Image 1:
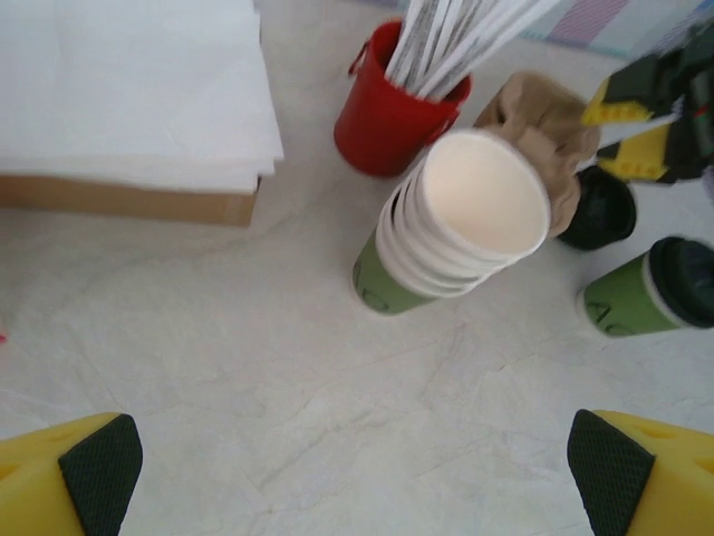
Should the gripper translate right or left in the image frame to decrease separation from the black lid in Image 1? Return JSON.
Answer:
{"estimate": "right"}
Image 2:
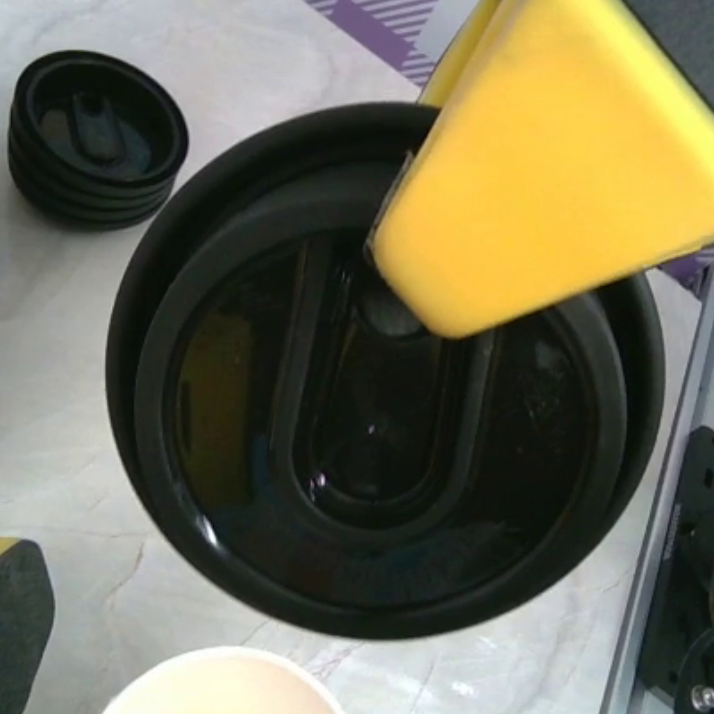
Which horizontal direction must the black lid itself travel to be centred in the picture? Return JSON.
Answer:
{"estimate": "right"}
